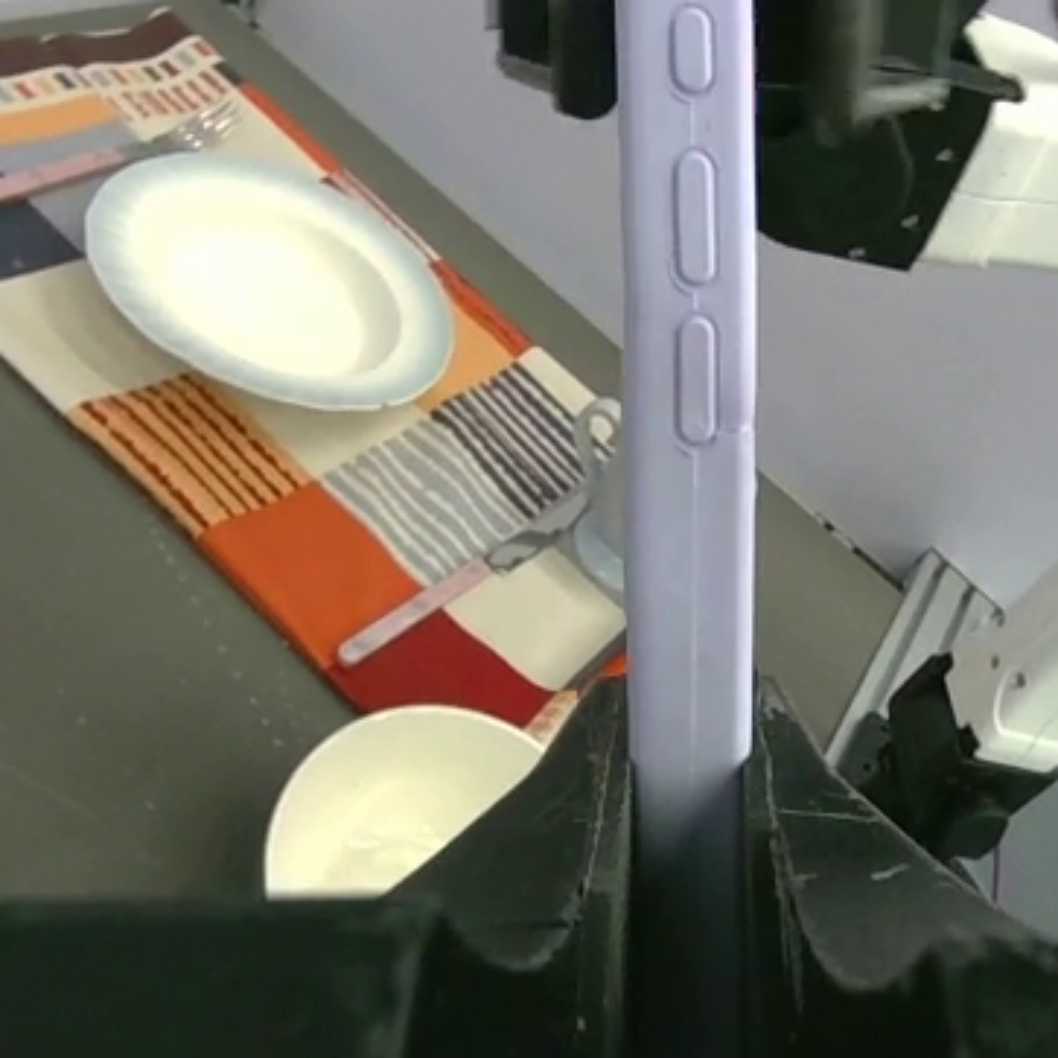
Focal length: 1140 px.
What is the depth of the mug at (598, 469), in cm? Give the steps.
True size ≈ 11.1 cm
Edge pixels: (598, 400), (598, 581)
Size in pixels = 581 - 400 = 181 px
Depth = focal length * true size / size in pixels = 1140 * 11.1 / 181 = 69.9 cm
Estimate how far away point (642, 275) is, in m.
0.105
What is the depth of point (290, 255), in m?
0.705
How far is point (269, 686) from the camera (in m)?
0.545
